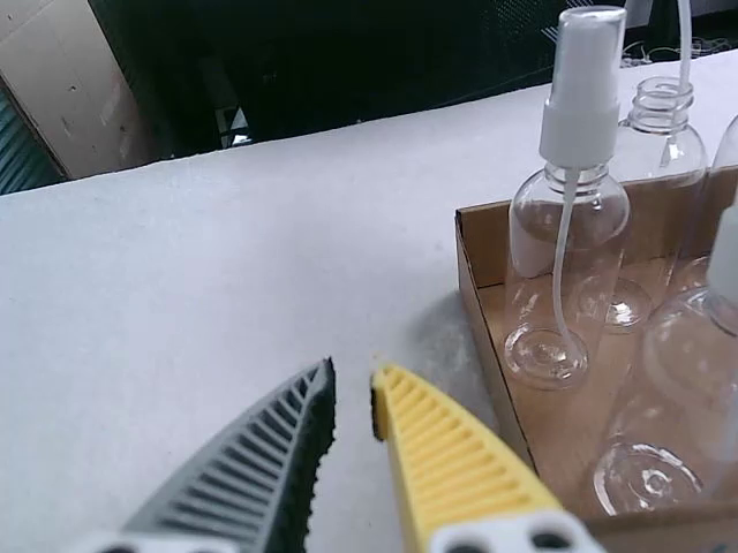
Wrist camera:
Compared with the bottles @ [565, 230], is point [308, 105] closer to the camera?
no
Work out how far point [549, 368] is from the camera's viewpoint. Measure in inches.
Point [549, 368] sits about 11.3 in away.
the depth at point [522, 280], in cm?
Its depth is about 25.7 cm.
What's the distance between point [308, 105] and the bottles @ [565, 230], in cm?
61.8 cm or so.
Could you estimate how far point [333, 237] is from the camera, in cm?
It's 42.4 cm away.
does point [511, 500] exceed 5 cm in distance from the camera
yes
